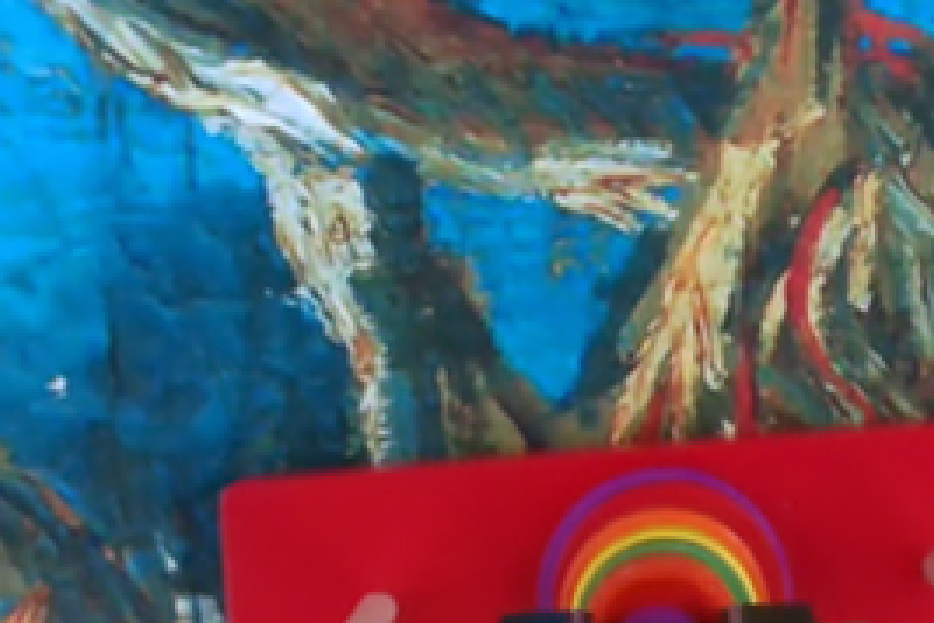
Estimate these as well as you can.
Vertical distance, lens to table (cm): 33.9
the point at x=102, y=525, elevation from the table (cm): 0.0
